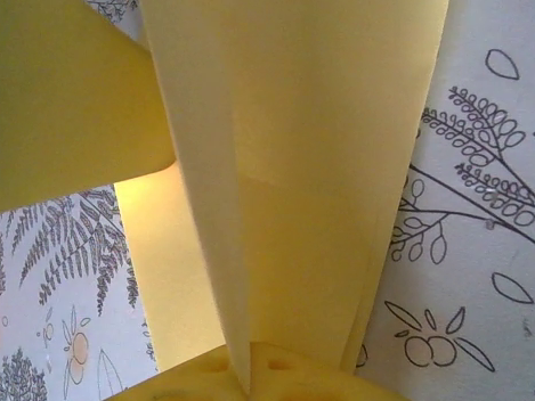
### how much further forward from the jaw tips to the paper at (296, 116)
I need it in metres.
The paper at (296, 116) is 0.027 metres ahead.

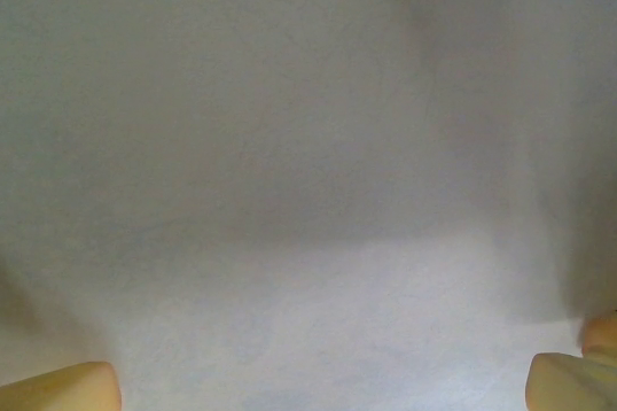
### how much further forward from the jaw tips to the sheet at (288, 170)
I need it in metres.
The sheet at (288, 170) is 0.027 metres ahead.

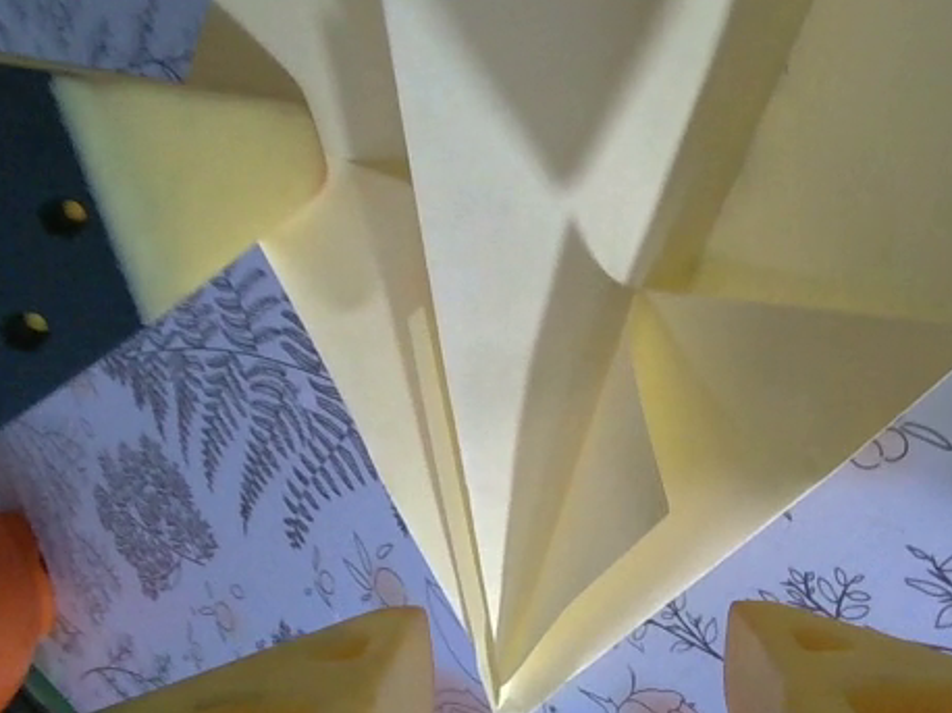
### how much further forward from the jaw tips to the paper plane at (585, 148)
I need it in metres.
The paper plane at (585, 148) is 0.040 metres ahead.

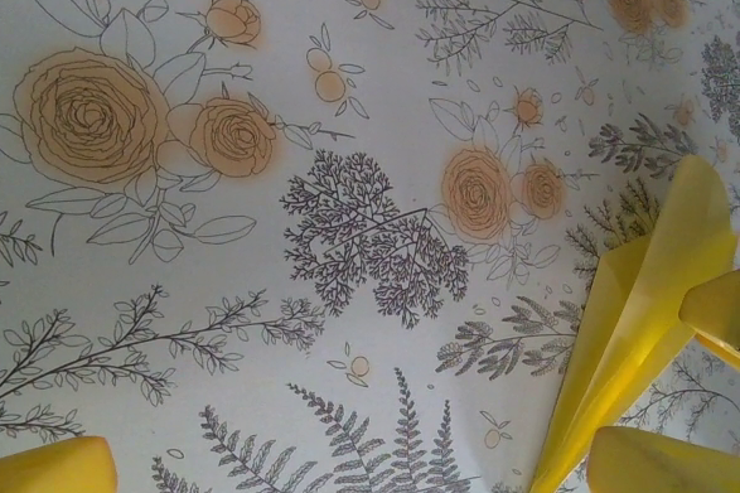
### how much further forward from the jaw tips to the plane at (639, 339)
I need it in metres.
The plane at (639, 339) is 0.133 metres ahead.

